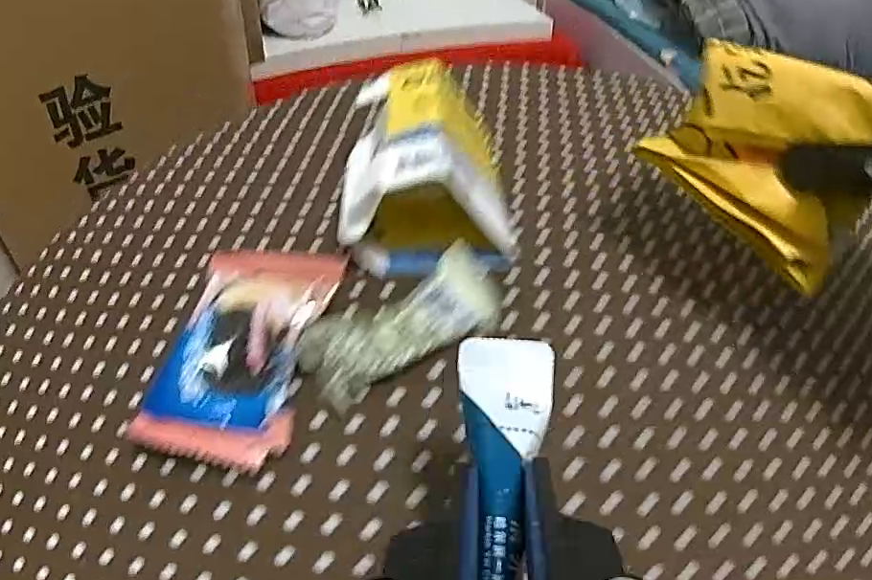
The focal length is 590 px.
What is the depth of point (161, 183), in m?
0.26
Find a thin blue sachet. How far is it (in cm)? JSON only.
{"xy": [505, 507], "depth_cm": 10.8}
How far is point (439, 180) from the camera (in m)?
0.20
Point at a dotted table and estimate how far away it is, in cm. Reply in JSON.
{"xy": [681, 412], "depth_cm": 20.0}
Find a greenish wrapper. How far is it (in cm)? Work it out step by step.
Pixel: (393, 334)
Edges: (314, 377), (490, 276)
Span in the image = √((490 − 314)² + (377 − 276)²) = 203 px
Actual span ≈ 7.4 cm
Distance = focal length × actual span / span in the image = 590 × 7.4 / 203 = 21.5 cm
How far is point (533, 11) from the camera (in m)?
1.25
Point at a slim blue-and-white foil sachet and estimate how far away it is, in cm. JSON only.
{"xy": [505, 458], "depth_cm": 11.4}
